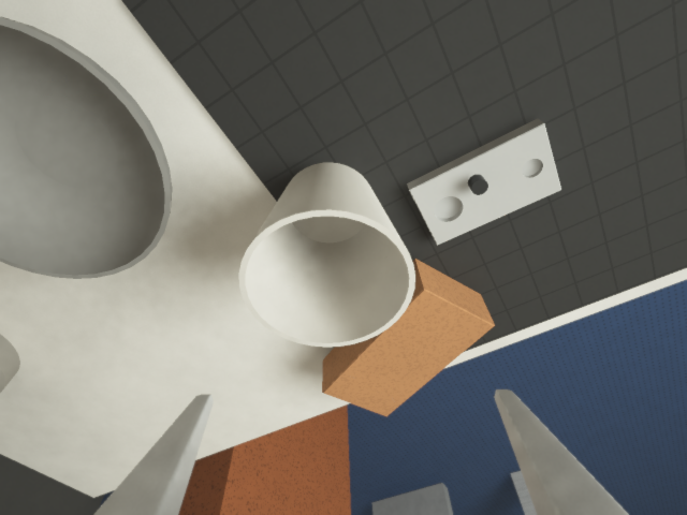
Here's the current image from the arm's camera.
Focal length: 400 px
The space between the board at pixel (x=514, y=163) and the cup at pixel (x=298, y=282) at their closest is 2.1 centimetres.
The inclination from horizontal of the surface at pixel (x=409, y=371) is 0°.
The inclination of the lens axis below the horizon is 54°.
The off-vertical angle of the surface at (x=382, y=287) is 9°.
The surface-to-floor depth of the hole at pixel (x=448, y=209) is 0.5 centimetres.
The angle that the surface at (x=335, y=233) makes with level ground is 0°.
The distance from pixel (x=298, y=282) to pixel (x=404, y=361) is 11.4 centimetres.
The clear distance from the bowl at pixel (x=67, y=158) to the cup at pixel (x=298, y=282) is 5.2 centimetres.
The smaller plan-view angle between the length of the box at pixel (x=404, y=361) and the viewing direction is 35°.
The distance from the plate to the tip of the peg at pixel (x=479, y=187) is 0.8 centimetres.
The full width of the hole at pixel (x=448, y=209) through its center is 1.9 centimetres.
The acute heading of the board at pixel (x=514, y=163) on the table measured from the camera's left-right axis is 29°.
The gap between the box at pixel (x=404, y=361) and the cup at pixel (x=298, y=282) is 4.0 centimetres.
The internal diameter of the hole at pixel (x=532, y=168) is 1.2 centimetres.
